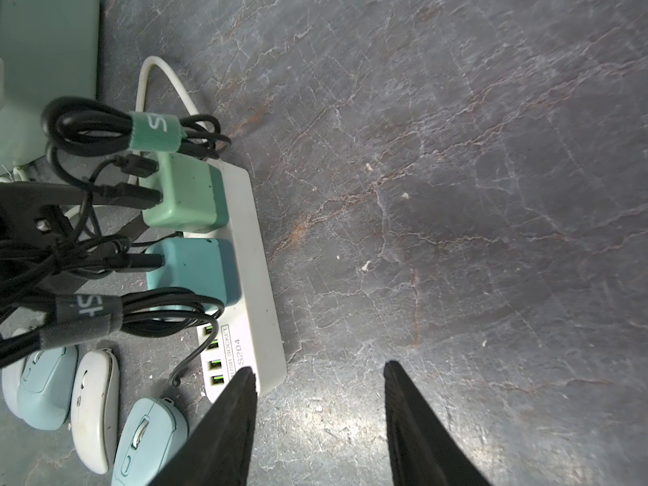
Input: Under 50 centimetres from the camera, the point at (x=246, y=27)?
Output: Yep
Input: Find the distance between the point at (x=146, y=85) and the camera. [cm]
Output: 29.2
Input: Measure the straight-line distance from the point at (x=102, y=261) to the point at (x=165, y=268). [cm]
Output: 2.6
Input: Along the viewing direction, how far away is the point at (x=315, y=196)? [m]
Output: 0.196
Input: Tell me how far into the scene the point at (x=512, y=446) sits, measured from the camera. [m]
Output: 0.142
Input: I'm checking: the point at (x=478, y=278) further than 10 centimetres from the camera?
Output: Yep
